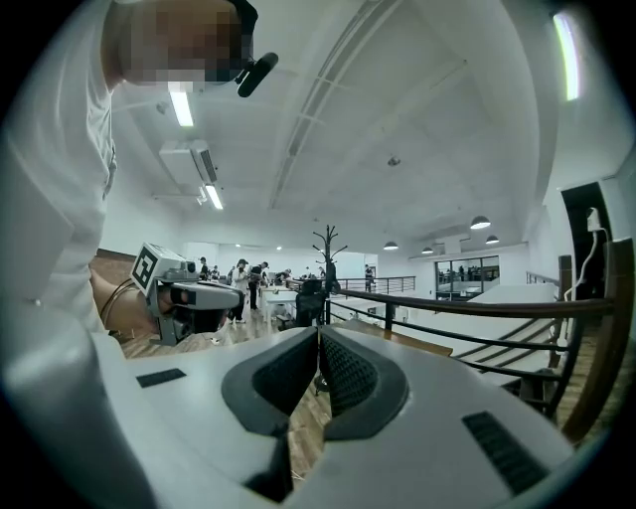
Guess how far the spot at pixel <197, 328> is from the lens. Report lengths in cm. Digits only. 20.8
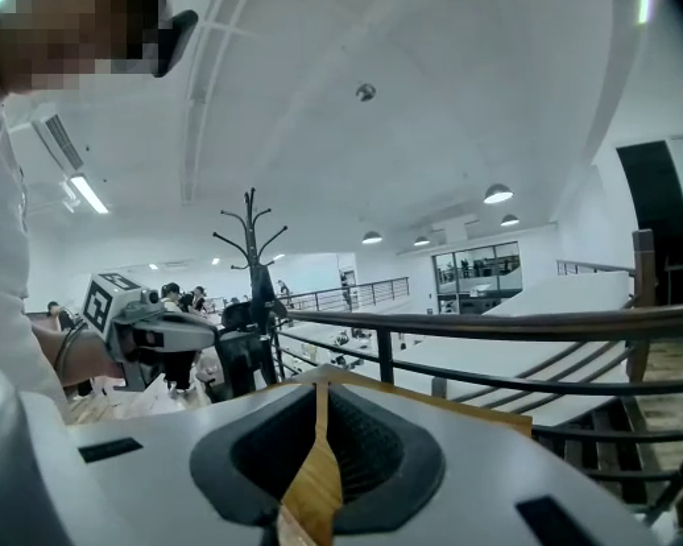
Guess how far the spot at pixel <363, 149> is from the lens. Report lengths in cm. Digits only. 347.6
